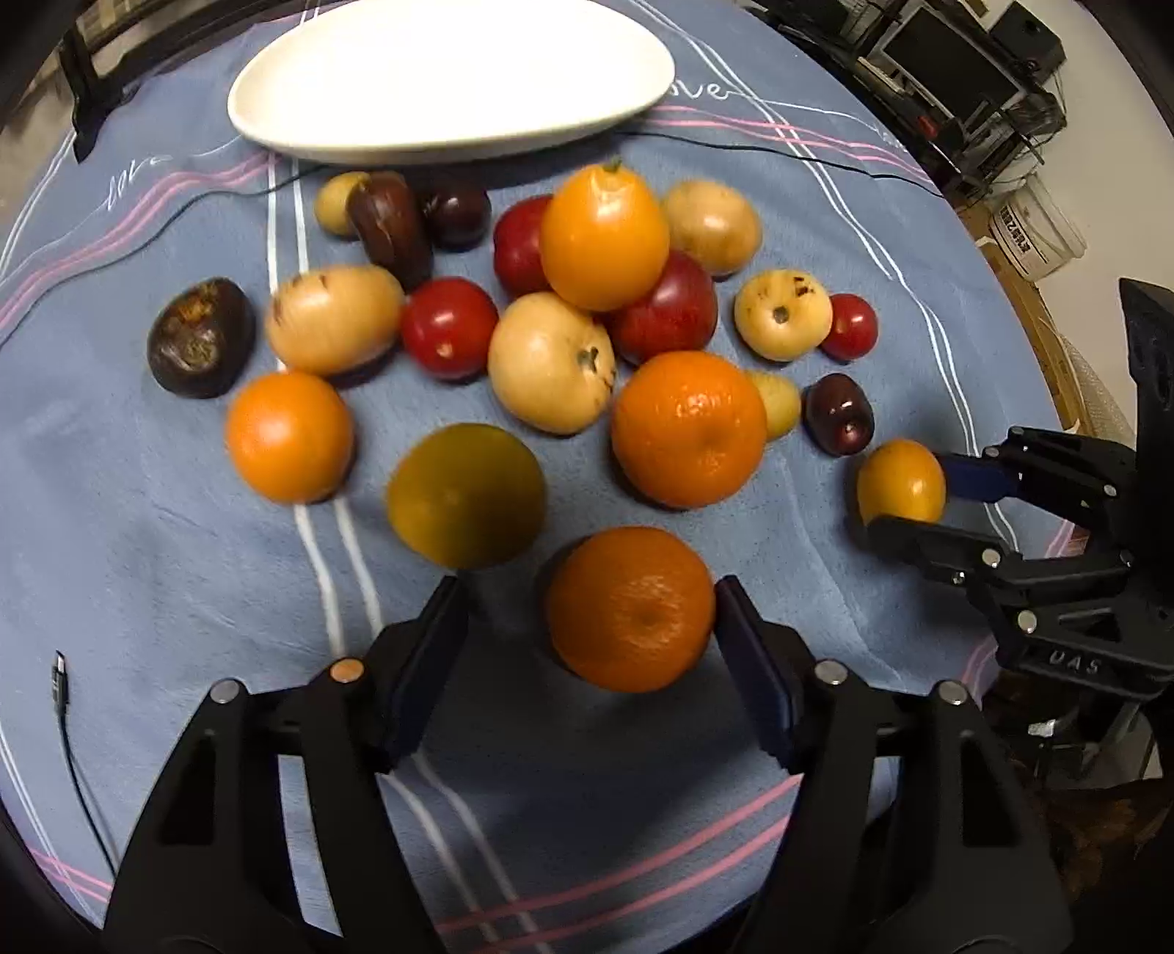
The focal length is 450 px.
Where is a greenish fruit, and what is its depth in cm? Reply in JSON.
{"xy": [467, 496], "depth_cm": 10.3}
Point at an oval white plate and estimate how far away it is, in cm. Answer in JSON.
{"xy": [441, 89], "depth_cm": 14.6}
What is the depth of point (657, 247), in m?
0.104
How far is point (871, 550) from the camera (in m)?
0.156
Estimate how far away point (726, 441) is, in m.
0.116
